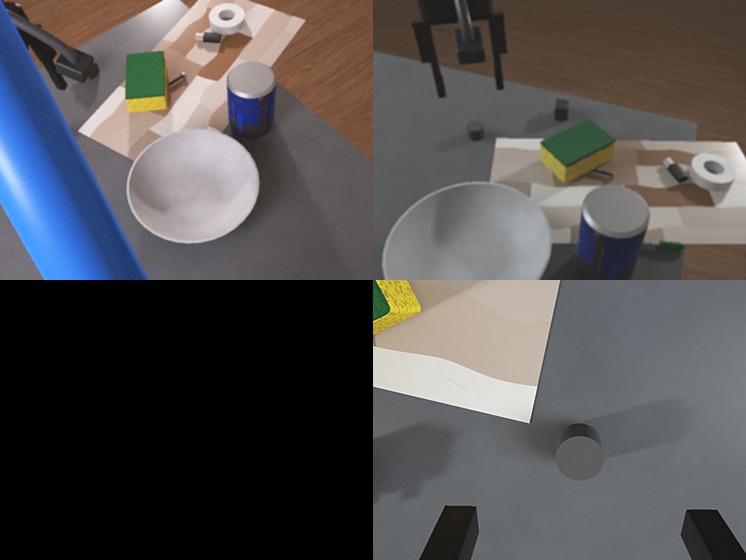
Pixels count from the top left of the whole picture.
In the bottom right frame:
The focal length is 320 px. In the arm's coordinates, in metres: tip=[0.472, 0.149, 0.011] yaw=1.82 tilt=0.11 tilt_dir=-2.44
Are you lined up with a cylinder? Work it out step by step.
Cylinder: pixel (579, 452)
Where the gripper would land: (578, 443)
Gap right in the picture ≈ 0.000 m
Gap up in the picture ≈ -0.006 m
Picture right, in the arm's axes = (cos(yaw), sin(yaw)) = (cos(1.82), sin(1.82)) = (-0.247, 0.969)
Picture up, in the arm's axes = (-sin(yaw), cos(yaw)) = (-0.969, -0.247)
Move = gap right × picture right + gap up × picture up = 0.000 × (-0.247, 0.969) + (-0.006) × (-0.969, -0.247) = (0.006, 0.001) m
Target = tip + move = (0.472, 0.149) + (0.006, 0.001) = (0.478, 0.150) m
Distance to move = √(0.006² + 0.001²) = 0.006 m
Lined up (within 0.02 m)? 0.006 < 0.02, so yes
